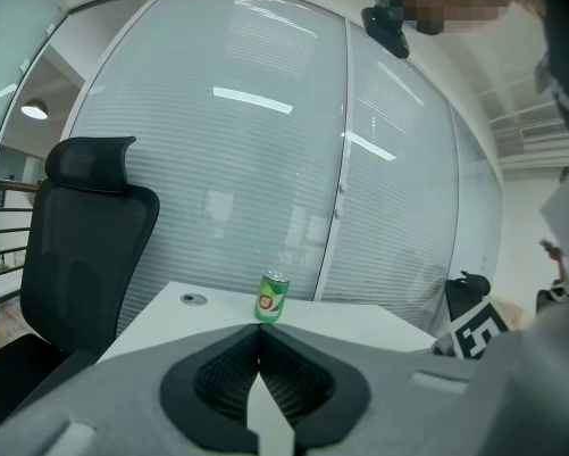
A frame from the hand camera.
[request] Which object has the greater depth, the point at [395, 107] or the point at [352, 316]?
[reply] the point at [395, 107]
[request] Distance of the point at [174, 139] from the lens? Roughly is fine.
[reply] roughly 46 centimetres
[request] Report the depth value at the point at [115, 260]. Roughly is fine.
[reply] roughly 28 centimetres
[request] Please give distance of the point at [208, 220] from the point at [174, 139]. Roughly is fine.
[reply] roughly 29 centimetres
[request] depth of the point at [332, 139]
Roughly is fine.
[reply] roughly 63 centimetres
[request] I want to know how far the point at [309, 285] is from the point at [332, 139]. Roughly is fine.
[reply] roughly 57 centimetres
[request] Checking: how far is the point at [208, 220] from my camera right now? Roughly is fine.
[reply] roughly 51 centimetres
